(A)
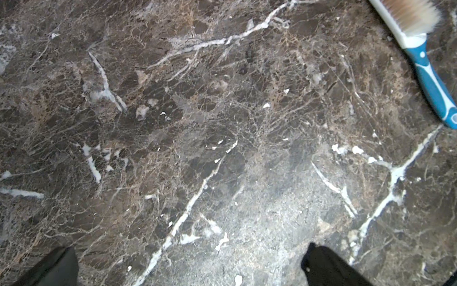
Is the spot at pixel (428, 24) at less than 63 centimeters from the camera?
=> yes
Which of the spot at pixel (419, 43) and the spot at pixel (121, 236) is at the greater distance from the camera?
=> the spot at pixel (419, 43)
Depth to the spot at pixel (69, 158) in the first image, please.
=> around 22.3 centimeters
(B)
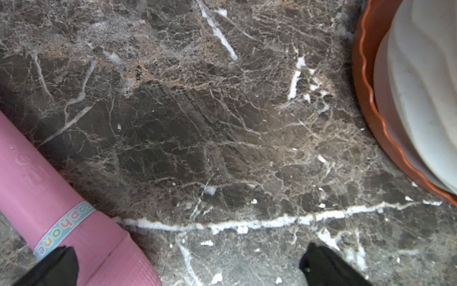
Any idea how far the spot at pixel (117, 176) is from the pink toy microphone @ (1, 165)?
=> around 6.8 centimeters
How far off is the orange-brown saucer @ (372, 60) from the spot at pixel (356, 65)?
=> around 2.8 centimeters
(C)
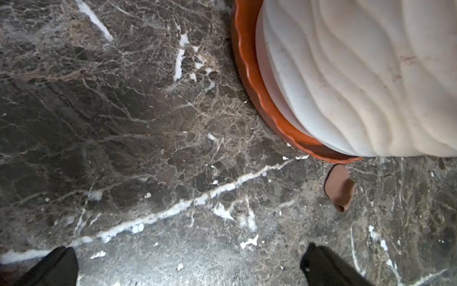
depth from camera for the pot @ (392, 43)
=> around 12.5 centimeters
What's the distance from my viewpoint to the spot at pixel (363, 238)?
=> around 28.7 centimeters
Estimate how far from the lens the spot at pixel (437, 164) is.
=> around 38.3 centimeters
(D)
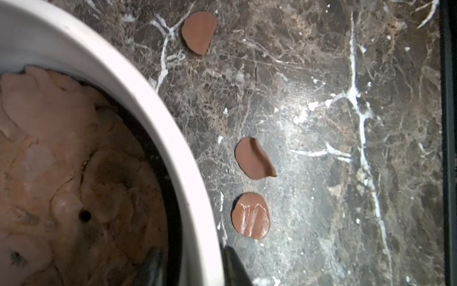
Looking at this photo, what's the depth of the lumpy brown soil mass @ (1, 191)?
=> around 9.6 centimeters
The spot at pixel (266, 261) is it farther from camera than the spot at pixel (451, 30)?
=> no
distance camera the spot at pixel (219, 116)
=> around 25.8 centimeters
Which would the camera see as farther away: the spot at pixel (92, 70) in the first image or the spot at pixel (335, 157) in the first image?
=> the spot at pixel (335, 157) in the first image
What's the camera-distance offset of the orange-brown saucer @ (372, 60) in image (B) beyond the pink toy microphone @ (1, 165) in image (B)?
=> around 10.9 centimeters
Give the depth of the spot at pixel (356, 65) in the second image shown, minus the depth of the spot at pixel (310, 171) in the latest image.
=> -6.5 centimeters
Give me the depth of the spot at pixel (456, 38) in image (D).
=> around 34.7 centimeters
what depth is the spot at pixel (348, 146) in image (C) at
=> around 18.8 centimeters
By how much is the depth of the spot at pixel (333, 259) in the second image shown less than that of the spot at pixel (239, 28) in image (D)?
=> 18.1 centimeters
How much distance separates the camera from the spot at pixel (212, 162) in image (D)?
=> around 25.1 centimeters
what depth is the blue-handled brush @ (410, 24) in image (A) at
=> around 29.2 centimeters
